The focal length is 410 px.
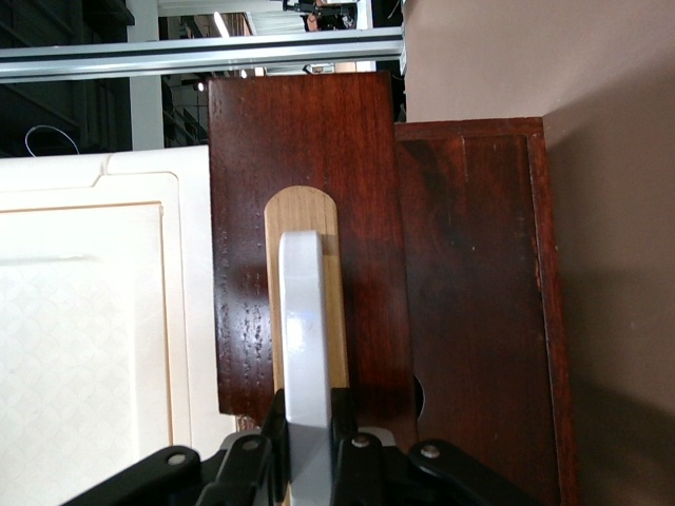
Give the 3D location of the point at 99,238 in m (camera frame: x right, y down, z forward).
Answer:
(-0.154, -0.013, 0.259)

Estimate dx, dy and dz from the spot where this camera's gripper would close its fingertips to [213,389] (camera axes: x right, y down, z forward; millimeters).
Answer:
(-67, 30, 92)

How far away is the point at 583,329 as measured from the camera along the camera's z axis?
0.758 feet

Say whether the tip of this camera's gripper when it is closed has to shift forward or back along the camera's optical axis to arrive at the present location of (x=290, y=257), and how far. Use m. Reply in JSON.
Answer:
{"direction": "back", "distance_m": 0.024}

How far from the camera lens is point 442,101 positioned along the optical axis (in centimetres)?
47.7

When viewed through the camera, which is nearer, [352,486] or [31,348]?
[352,486]

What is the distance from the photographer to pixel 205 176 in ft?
0.851

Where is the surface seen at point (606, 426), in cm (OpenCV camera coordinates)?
(14.2, 9.0, 21.7)

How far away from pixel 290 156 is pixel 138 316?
0.160m

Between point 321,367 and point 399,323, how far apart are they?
0.046m

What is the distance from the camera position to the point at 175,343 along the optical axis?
0.257 m

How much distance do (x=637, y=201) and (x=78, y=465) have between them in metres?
0.347

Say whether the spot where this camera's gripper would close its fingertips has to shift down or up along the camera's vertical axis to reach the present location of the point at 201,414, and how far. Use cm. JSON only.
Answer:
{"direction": "down", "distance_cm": 4.5}

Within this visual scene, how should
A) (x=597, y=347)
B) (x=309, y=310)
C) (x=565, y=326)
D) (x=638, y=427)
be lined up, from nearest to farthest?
1. (x=309, y=310)
2. (x=638, y=427)
3. (x=597, y=347)
4. (x=565, y=326)

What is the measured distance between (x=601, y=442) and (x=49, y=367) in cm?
33.3

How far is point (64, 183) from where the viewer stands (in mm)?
258

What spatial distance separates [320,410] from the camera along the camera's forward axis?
0.131 m

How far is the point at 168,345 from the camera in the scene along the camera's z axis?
257mm

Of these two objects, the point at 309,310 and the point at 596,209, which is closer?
the point at 309,310

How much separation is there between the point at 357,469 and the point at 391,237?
0.302 ft

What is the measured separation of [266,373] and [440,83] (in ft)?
1.388

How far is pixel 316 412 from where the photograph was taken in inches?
5.16

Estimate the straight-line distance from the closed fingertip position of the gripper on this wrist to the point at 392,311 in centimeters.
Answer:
4.6

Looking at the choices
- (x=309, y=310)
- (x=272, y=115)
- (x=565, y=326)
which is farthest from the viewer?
(x=565, y=326)

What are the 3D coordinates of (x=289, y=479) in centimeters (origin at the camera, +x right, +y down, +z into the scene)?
(-1.6, 7.1, 13.1)

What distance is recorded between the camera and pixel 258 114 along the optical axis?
6.67 inches

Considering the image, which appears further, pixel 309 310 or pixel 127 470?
pixel 309 310
